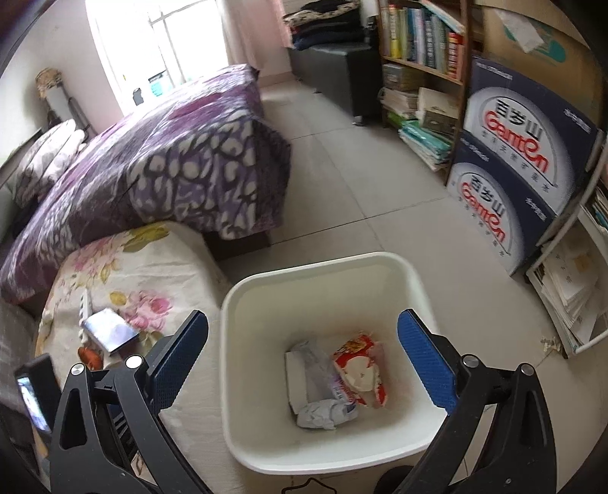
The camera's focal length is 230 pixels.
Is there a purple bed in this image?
yes
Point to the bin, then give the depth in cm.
(266, 289), 27 cm
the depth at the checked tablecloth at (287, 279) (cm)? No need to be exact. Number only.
no checked tablecloth visible
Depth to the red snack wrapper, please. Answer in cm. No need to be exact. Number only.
35
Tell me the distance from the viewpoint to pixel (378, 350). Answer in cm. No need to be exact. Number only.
40
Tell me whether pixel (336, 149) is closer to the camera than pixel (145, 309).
no
